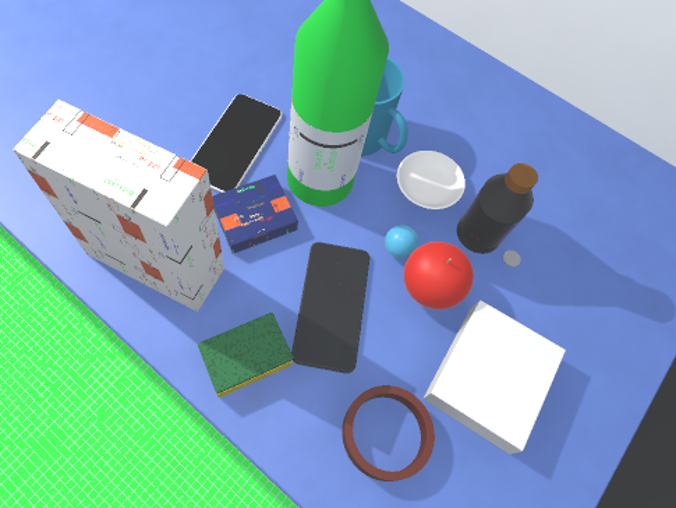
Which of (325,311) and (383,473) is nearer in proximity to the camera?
(383,473)

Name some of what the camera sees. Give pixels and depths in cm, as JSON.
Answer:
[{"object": "bowl", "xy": [431, 179], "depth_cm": 73.5}, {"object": "ball", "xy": [402, 242], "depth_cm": 65.3}, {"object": "box", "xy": [254, 214], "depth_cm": 66.0}, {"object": "phone", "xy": [331, 309], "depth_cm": 64.0}]

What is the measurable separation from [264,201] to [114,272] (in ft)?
0.643

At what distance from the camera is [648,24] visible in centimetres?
74.7

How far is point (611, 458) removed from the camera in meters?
0.618

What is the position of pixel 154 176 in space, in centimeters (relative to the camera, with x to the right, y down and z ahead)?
(-15.4, -6.5, 44.8)

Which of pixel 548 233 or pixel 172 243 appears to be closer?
pixel 172 243

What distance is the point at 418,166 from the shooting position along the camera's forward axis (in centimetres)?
74.0

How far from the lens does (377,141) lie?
0.722 meters

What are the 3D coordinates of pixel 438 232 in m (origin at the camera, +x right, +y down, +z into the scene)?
(0.125, -0.028, 0.708)

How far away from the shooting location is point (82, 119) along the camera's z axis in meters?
0.463

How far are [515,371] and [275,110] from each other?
0.444m

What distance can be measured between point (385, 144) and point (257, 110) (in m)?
0.182

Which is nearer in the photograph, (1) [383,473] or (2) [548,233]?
(1) [383,473]

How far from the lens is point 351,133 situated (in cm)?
57.3

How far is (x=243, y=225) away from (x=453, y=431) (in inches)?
12.92

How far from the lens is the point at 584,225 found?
2.418 feet

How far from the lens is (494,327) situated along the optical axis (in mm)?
626
